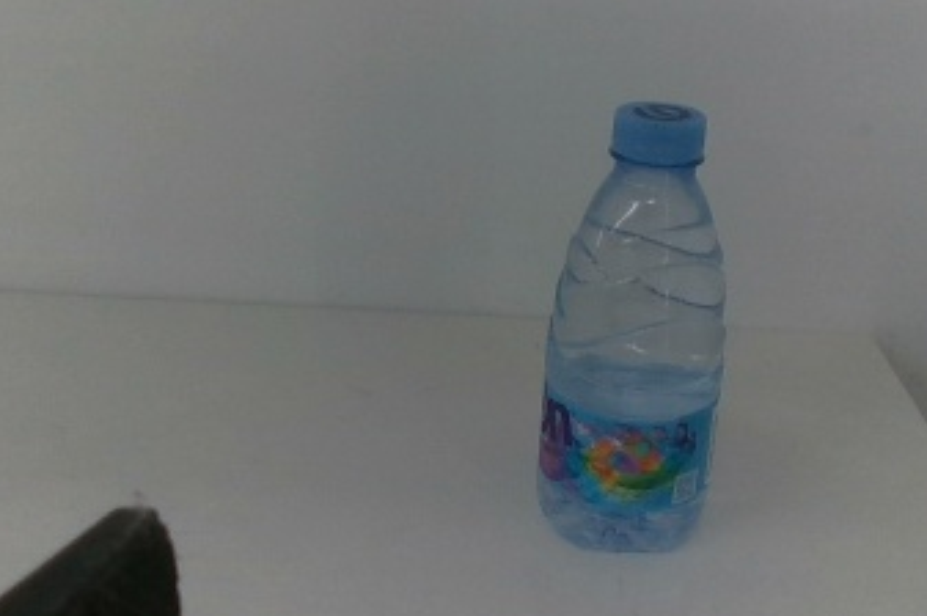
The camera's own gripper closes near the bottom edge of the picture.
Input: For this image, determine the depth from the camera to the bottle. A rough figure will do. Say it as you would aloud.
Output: Four hundred thirty-eight millimetres
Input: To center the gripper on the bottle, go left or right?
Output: Right
